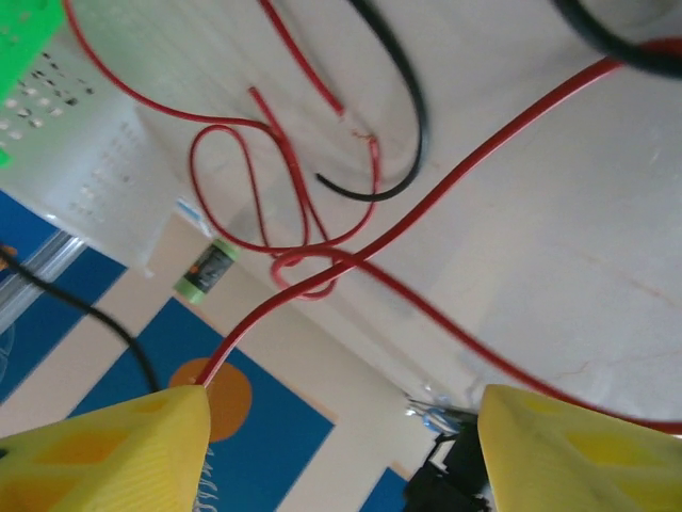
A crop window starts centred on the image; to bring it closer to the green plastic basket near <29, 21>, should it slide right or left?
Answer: Left
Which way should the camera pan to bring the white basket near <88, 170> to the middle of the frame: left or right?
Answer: Left
